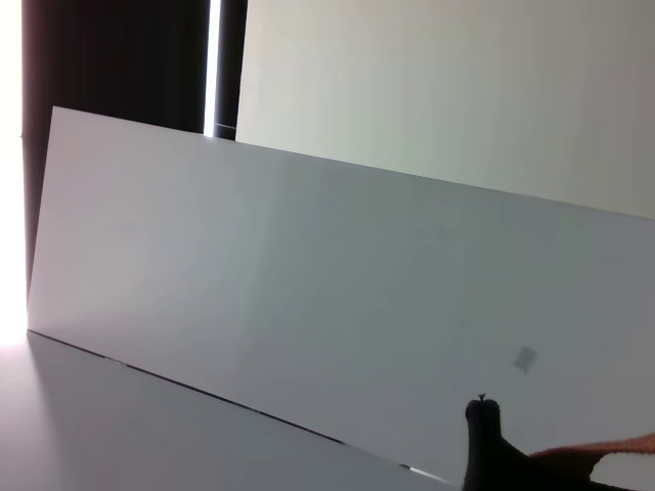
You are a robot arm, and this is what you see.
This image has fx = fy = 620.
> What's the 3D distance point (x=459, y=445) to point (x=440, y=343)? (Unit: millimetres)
130 millimetres.
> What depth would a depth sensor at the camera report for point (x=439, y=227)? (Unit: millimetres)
763 millimetres.
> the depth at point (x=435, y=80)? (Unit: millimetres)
1269 millimetres.
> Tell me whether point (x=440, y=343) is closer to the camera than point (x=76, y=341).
Yep.
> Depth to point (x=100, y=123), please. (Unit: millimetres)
946 millimetres.
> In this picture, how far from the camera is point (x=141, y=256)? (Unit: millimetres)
950 millimetres.
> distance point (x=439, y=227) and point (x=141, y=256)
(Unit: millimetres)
458 millimetres.
